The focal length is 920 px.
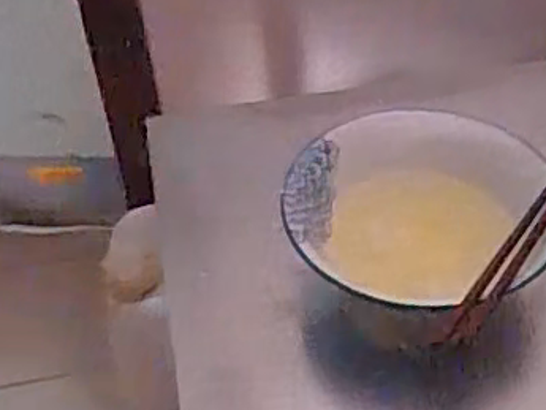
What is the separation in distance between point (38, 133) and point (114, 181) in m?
0.32

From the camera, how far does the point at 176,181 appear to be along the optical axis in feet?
3.76

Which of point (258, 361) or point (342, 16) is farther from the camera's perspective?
point (342, 16)

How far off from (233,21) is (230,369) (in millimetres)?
710

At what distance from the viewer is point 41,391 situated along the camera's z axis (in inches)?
55.71

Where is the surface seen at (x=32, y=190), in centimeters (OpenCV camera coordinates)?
(-39.2, -2.4, 157.1)

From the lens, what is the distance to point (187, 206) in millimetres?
1165

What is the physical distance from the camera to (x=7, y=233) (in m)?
1.64

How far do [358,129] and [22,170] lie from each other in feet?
3.24

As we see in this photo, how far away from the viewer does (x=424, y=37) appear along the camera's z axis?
122.6cm

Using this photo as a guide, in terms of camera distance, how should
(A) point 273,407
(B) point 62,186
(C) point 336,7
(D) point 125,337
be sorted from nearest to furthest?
(A) point 273,407
(C) point 336,7
(D) point 125,337
(B) point 62,186

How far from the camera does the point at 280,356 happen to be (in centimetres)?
61.3

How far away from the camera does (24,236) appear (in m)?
1.66

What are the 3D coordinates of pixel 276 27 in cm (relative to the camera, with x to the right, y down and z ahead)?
(0.5, -23.4, 122.1)

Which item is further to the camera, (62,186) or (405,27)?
(62,186)

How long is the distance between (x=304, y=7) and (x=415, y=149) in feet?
1.90

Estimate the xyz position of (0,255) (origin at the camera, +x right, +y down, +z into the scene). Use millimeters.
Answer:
(-446, 84, 1588)

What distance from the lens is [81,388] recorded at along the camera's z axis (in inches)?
54.92

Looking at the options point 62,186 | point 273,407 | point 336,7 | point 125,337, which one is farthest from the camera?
point 62,186

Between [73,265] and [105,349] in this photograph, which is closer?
[105,349]

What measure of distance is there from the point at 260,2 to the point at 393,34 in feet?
0.60

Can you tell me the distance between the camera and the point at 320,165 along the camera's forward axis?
646 millimetres

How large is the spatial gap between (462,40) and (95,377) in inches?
28.38
